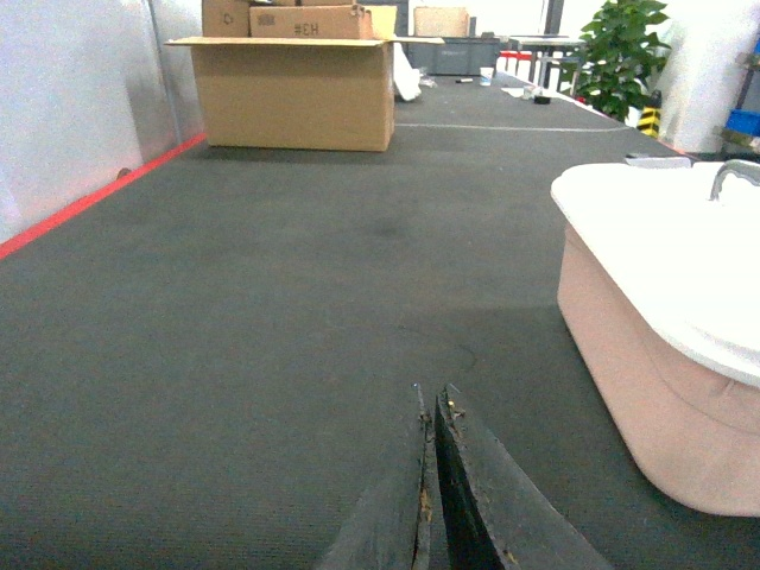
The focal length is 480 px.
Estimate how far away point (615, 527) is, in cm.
31.5
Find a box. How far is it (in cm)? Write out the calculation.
Location: (228, 24)
Endpoints: (202, 18), (248, 18)
Apparent size = 248 − 202 = 46 px
Actual size ≈ 10.7 cm
Distance = focal length × actual size ÷ apparent size = 480 × 10.7 ÷ 46 = 111.7 cm
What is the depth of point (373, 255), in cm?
67.0
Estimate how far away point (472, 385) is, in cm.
43.4
